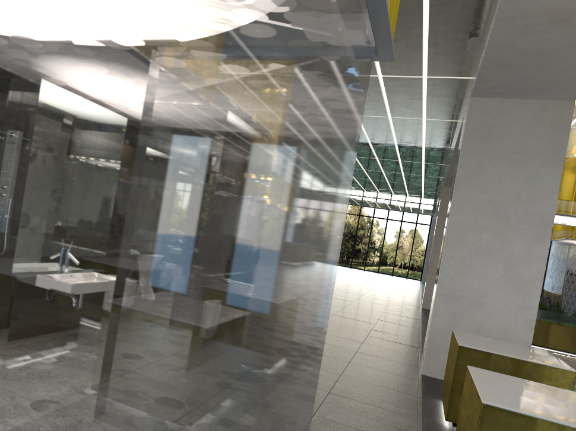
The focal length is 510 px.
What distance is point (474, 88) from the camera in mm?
10137

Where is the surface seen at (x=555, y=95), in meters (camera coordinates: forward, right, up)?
(10.11, 4.50, 2.06)

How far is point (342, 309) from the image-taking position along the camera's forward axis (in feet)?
59.5

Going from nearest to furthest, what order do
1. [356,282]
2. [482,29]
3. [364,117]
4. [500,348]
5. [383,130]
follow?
[500,348] < [482,29] < [364,117] < [383,130] < [356,282]

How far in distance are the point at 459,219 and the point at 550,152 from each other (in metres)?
1.85

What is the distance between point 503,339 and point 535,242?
184cm

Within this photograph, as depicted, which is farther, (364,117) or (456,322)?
(364,117)

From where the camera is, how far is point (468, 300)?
1043cm

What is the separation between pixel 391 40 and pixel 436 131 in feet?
41.3

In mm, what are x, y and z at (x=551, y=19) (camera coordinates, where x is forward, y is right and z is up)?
(7158, 3139, 2385)

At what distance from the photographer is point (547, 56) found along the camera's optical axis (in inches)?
329

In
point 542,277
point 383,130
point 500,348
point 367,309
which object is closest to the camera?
point 500,348

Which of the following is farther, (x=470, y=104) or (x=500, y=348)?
(x=470, y=104)

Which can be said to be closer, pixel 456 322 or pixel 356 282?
pixel 456 322

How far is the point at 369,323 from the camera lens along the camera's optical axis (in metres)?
15.8

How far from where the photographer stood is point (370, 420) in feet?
23.1

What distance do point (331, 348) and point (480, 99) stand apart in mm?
5652

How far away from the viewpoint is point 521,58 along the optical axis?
28.0ft

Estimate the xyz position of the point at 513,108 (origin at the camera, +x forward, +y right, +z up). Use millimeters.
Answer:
(10514, 4019, 1941)

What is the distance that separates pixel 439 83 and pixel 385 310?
10.6m

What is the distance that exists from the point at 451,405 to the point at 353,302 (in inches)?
536

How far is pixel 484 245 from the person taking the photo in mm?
10445

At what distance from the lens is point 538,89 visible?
9880mm
